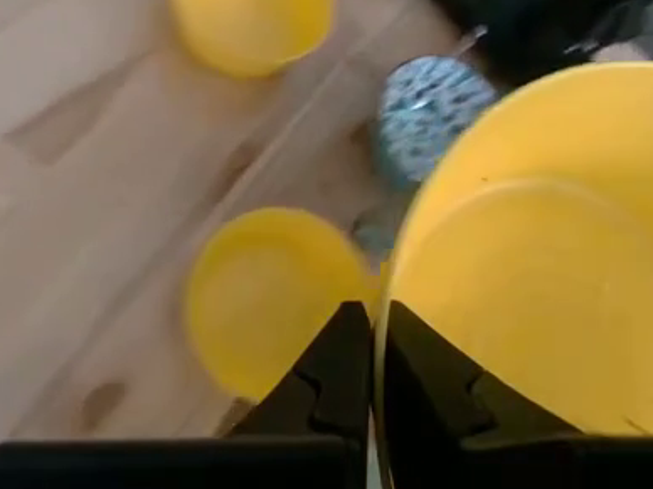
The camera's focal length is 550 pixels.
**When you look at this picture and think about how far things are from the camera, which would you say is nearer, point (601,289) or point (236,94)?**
Point (601,289).

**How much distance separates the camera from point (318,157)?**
16.6 inches.

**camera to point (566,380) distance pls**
5.4 inches.

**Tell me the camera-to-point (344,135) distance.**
17.2 inches.

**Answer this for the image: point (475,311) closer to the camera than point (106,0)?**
Yes.

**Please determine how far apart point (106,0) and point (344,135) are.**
7.8 inches.

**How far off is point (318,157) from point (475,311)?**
11.9 inches.

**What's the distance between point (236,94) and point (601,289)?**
12.7 inches.

